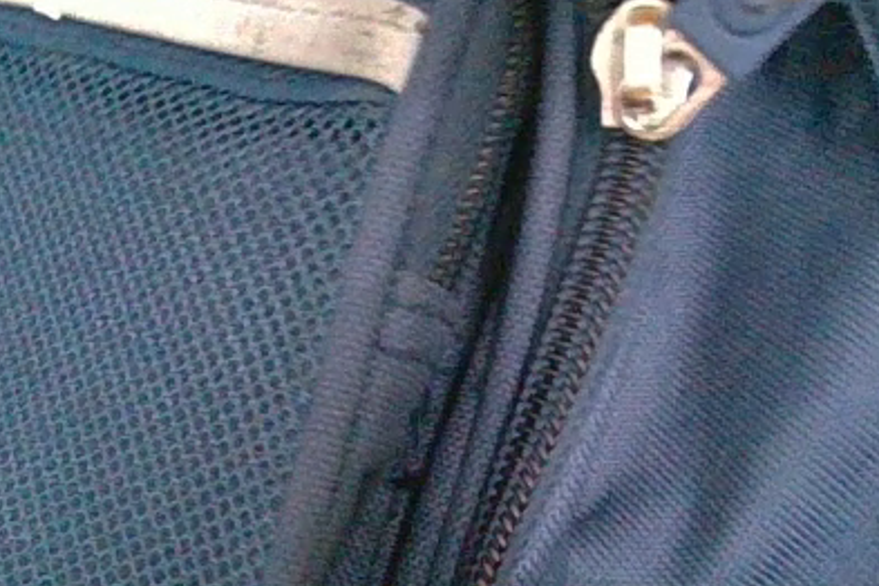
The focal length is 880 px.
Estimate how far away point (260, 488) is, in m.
0.113
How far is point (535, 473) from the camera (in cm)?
10.2
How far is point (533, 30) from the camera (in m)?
0.119
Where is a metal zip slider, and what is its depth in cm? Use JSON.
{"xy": [654, 79], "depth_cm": 9.9}
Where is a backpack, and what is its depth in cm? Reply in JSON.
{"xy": [262, 278], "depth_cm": 12.2}
